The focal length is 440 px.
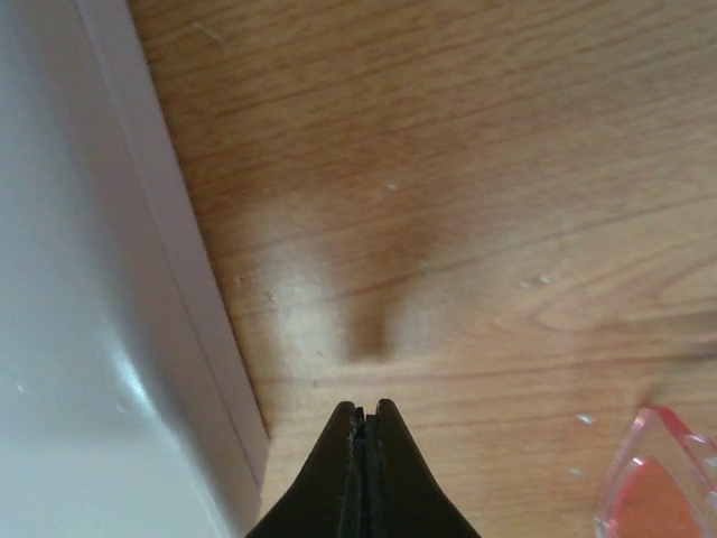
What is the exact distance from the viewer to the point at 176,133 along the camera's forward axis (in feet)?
0.256

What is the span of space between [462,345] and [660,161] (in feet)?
0.177

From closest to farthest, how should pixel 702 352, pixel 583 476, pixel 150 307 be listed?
pixel 150 307, pixel 702 352, pixel 583 476

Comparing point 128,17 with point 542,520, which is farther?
point 542,520

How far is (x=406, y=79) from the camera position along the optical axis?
73 millimetres

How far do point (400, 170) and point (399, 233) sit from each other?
13 mm

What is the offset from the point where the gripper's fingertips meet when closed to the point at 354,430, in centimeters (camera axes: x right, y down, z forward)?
(-0.2, -0.3, -1.6)

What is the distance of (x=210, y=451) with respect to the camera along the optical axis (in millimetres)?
78

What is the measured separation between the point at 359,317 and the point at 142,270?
4.9 centimetres

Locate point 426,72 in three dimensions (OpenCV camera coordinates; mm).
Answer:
(11, -32, 72)

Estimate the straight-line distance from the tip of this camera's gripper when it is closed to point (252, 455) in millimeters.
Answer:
29

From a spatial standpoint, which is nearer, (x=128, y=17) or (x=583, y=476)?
(x=128, y=17)

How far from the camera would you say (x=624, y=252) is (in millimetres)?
89

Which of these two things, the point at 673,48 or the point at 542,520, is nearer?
the point at 673,48

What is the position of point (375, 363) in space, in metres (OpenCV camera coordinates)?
(0.004, 0.023, 0.106)

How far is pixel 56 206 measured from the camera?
53mm

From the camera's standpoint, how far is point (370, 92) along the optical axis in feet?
0.243

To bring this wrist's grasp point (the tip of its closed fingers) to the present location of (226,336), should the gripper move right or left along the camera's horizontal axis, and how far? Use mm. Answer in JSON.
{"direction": "left", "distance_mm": 30}

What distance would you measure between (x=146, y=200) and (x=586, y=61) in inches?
2.88

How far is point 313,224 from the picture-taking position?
0.087 meters

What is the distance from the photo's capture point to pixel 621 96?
0.074m

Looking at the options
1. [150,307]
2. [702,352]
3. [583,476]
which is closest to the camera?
[150,307]

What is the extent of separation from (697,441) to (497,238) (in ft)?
0.271

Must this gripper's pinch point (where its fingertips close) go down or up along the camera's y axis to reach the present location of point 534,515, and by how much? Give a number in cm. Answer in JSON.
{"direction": "down", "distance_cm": 4.7}

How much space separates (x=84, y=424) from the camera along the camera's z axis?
0.227ft

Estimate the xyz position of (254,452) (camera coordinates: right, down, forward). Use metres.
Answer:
(-0.024, 0.044, 0.103)

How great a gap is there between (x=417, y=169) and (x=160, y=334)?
0.052 m
